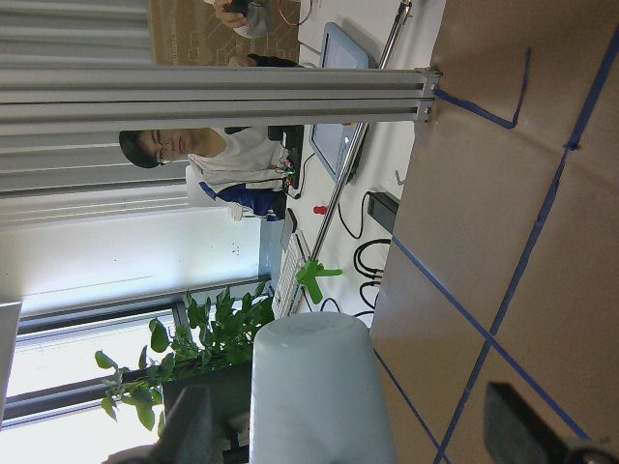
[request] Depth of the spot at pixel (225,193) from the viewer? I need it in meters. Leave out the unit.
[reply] 1.731
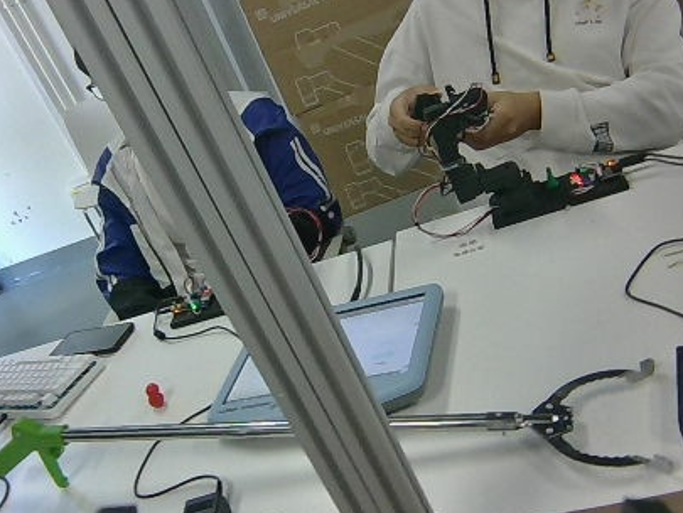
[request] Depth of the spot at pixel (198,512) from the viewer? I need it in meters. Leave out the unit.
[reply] 0.858
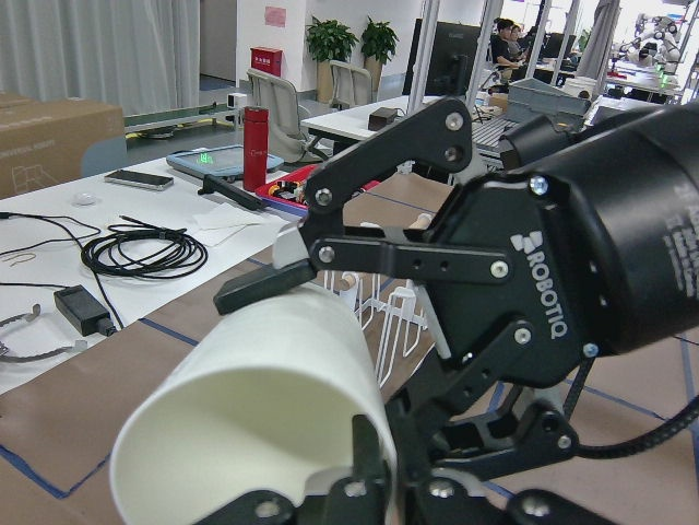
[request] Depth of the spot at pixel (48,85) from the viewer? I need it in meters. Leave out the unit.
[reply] 3.377
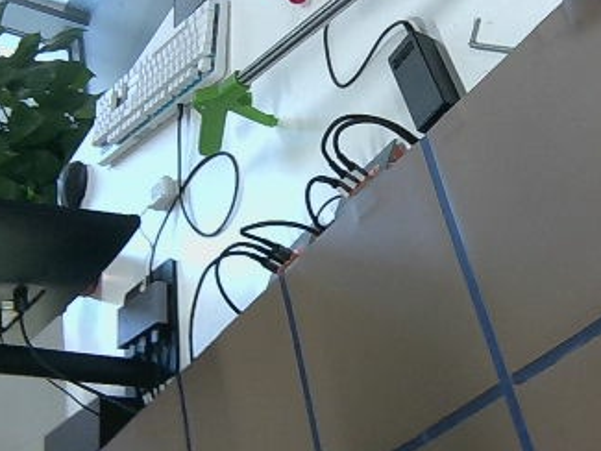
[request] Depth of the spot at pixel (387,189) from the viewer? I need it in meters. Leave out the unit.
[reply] 0.781
